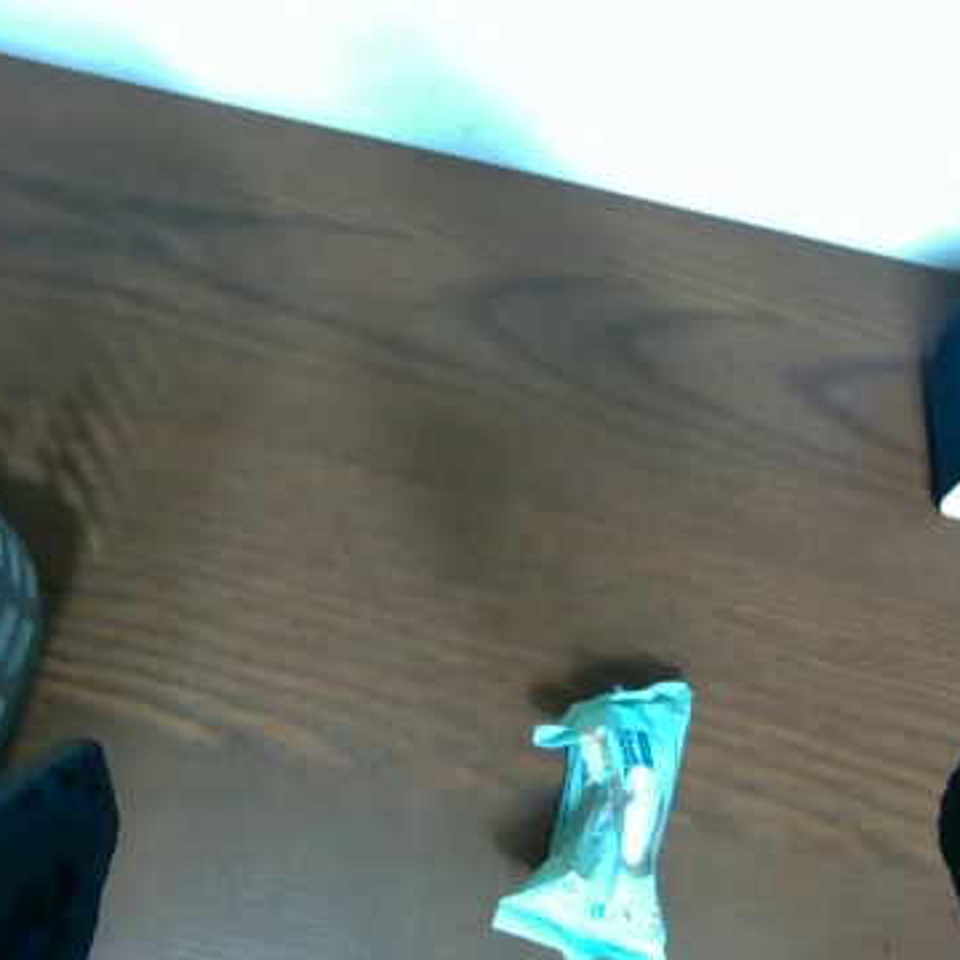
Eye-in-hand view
Operator: In the approach direction, what's the distance between the fingertips and the mint-green plastic wipes packet, in centimetres? Roughly is fine. Answer in JSON.
Robot: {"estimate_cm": 17}
Operator: To line the hand up with the mint-green plastic wipes packet, how far left or right, and how far up or down, in centimetres? Roughly is fine. Answer in JSON. Count left and down as positive.
Robot: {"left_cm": -3, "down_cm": 24}
